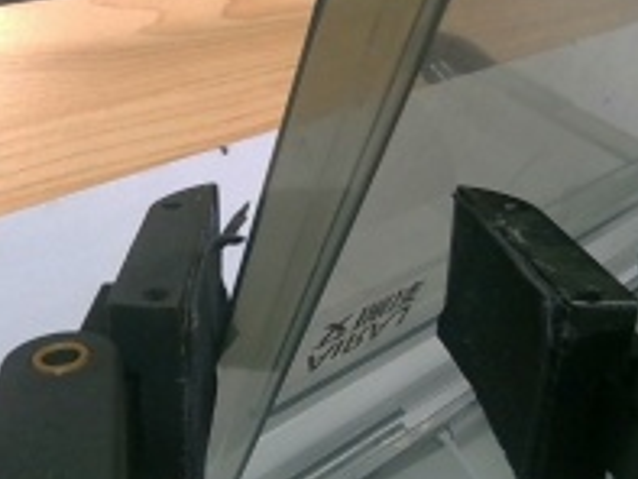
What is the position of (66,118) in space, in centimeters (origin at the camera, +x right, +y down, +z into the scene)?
(-8.8, -4.2, 23.8)

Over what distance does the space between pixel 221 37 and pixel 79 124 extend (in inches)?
3.15

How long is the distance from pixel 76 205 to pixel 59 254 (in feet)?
0.06

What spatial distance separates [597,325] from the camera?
73 millimetres

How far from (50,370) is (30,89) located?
0.20 metres

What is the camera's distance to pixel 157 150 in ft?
0.80

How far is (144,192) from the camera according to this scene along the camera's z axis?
20.6 cm

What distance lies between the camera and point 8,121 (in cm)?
22.9

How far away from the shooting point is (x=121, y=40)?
0.877 feet

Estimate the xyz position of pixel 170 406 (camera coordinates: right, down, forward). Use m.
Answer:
(-0.017, 0.019, 0.078)

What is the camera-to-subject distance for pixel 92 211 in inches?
7.74

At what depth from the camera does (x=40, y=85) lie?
9.50 inches

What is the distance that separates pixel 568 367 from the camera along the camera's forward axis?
7.3 cm

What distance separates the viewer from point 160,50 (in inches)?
10.71

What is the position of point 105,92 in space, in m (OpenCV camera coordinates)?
(-0.078, -0.054, 0.250)
